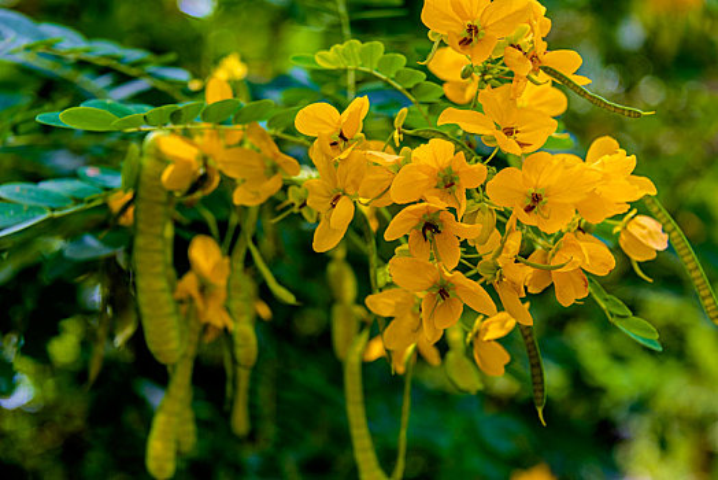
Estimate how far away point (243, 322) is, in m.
0.77
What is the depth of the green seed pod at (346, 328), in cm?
82.4
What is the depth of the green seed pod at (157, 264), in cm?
74.4
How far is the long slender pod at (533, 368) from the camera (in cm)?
69.8
